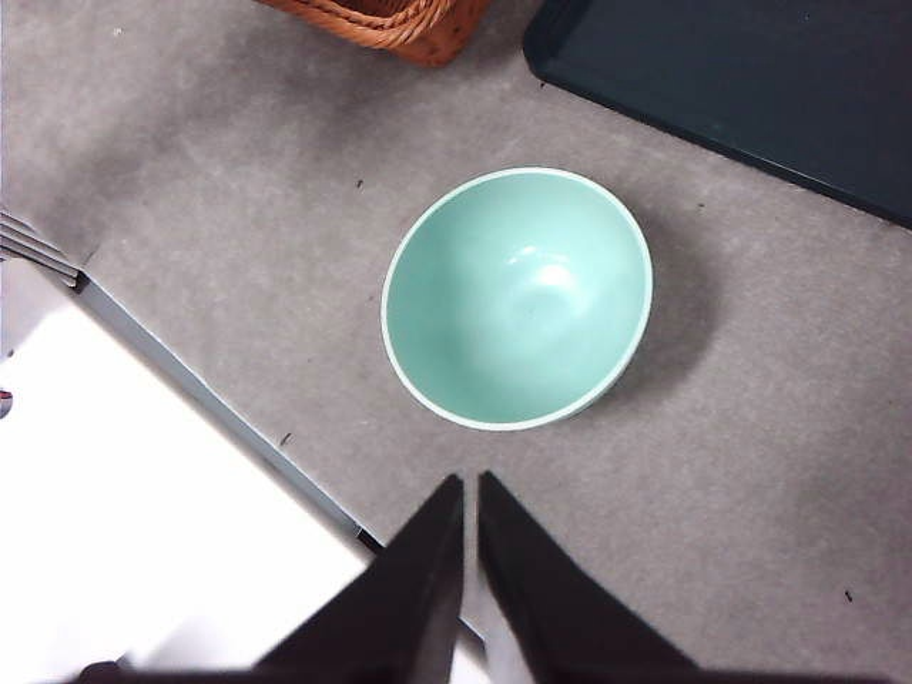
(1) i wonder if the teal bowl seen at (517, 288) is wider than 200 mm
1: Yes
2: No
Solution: 2: No
